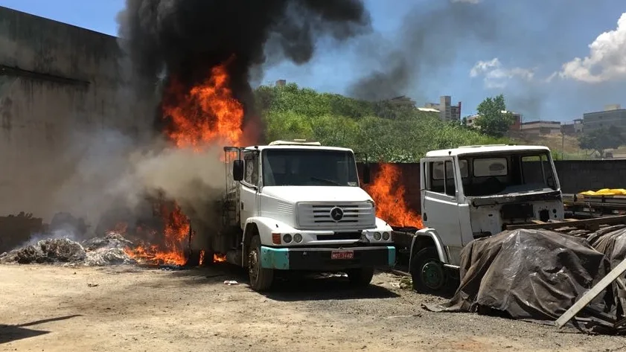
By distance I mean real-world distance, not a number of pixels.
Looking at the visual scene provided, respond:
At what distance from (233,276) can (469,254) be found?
18.2 ft

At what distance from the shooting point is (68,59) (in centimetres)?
1648

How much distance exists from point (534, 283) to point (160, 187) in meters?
9.24

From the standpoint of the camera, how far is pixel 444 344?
598cm

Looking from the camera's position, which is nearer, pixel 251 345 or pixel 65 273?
pixel 251 345

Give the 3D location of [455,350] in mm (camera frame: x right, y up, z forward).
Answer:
(1533, -1868, 5734)

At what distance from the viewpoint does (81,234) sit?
16391mm

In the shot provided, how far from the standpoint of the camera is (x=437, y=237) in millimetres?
9000

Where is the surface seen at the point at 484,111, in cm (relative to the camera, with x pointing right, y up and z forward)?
(2450, 923, 7619)

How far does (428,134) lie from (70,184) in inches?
1233

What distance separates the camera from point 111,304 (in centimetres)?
859

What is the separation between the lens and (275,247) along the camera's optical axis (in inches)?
354

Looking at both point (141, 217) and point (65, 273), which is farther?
point (141, 217)

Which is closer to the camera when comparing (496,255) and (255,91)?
(496,255)

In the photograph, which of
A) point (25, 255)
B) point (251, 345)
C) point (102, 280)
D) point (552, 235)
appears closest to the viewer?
point (251, 345)

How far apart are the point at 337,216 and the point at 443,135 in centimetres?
3512

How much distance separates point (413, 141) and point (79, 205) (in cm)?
2738

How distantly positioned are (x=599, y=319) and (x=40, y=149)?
15.0 m

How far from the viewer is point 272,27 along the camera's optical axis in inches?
638

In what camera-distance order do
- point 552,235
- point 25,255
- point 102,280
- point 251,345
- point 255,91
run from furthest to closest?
point 255,91, point 25,255, point 102,280, point 552,235, point 251,345

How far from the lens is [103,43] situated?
57.6 ft

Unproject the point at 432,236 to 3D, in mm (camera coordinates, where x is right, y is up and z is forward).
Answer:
(2022, -1024, 9078)

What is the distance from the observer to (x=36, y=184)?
51.2 ft
